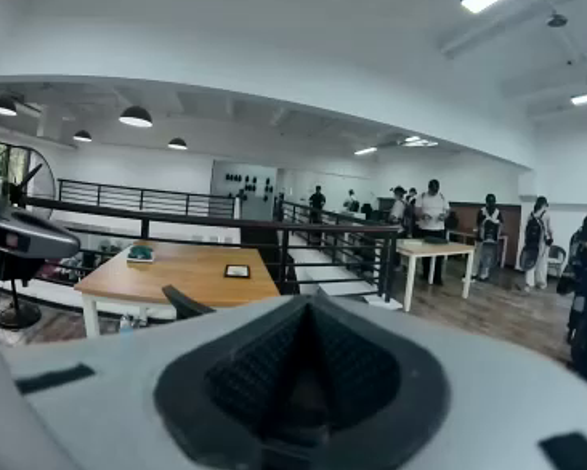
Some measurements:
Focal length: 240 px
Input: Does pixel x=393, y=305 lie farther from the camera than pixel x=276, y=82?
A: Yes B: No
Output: A: Yes
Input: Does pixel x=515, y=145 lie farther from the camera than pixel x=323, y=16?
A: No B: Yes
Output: B: Yes
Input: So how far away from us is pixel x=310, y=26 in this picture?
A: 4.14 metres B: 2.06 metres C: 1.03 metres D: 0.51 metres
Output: B: 2.06 metres
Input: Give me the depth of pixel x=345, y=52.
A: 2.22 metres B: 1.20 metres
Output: A: 2.22 metres
